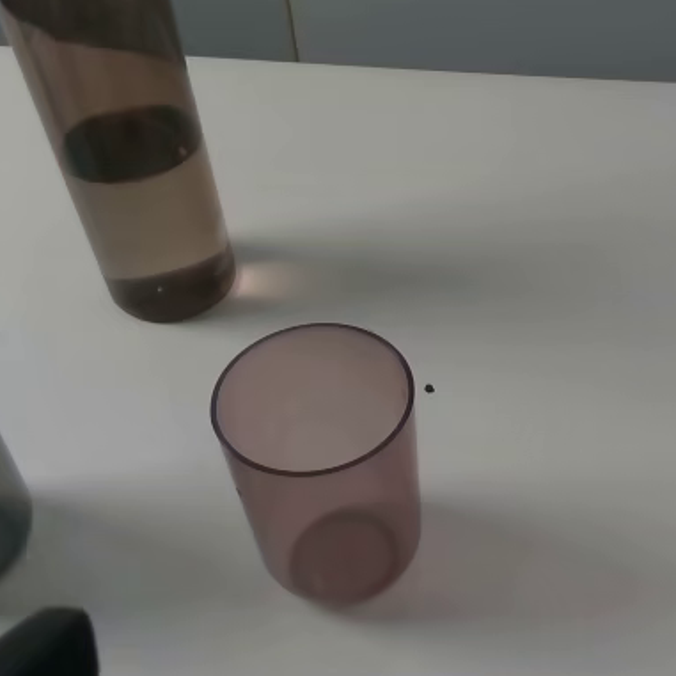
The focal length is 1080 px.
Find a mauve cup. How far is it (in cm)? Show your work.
Position in the image: (313, 405)
Edge pixels: (309, 326), (323, 602)
Size in the image = sqrt((323 - 309)**2 + (602 - 326)**2) = 276 px
Actual size ~ 10.5 cm
Distance = focal length * actual size / size in the image = 1080 * 10.5 / 276 = 41.1 cm
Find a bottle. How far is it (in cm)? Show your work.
Position in the image: (87, 22)
Edge pixels: (48, 137), (195, 101)
Size in the image = sqrt((195 - 48)**2 + (137 - 101)**2) = 151 px
Actual size ~ 6.2 cm
Distance = focal length * actual size / size in the image = 1080 * 6.2 / 151 = 44.3 cm
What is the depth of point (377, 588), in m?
0.406
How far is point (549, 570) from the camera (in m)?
0.421
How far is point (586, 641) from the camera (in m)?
0.400
